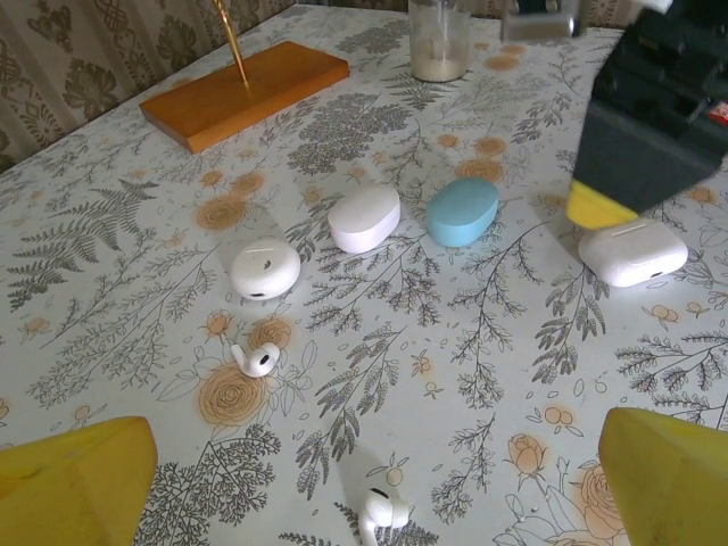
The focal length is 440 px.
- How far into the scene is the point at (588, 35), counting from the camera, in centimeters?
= 53.9
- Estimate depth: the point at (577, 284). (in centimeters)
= 28.3
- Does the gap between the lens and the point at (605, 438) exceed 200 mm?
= No.
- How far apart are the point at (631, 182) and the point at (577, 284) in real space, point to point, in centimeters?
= 9.5
